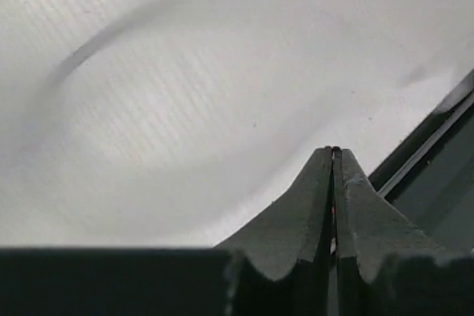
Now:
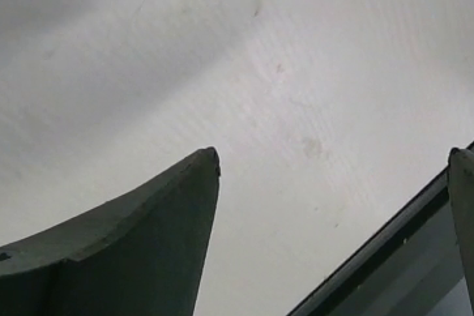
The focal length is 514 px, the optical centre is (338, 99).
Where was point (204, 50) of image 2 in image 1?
out of view
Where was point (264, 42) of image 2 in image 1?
out of view
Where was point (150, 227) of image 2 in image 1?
on the gripper
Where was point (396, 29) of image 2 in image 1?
out of view
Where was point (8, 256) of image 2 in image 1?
on the gripper
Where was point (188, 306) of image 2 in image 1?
on the gripper
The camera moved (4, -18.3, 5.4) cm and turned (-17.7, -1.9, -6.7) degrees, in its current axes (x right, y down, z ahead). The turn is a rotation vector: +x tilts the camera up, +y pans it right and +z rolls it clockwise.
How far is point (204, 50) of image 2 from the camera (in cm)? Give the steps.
Same point in image 1: out of view, so can't triangulate
Estimated depth ≈ 20.6 cm
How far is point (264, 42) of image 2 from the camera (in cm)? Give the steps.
Same point in image 1: out of view, so can't triangulate
Estimated depth ≈ 22.3 cm
